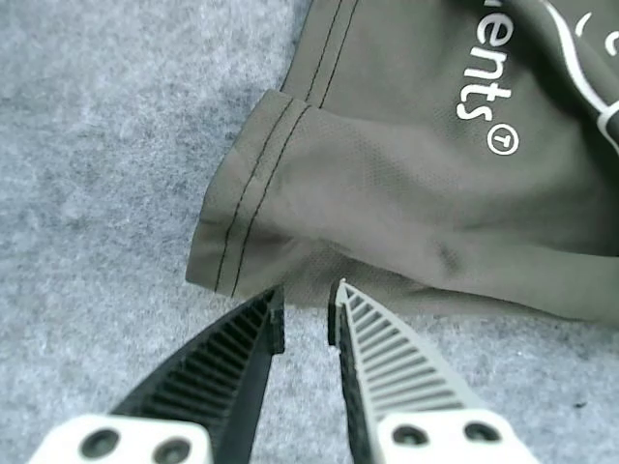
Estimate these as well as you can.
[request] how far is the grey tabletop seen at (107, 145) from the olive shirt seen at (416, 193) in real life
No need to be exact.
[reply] 12 cm
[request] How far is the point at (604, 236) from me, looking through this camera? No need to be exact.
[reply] 17 cm
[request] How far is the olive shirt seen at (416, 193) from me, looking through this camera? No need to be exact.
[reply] 16 cm
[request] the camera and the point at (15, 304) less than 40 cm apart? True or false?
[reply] True
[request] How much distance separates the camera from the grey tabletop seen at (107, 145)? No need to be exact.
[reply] 17 cm
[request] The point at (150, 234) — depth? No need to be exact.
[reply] 17 cm
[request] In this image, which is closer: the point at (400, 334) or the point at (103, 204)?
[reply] The point at (400, 334)
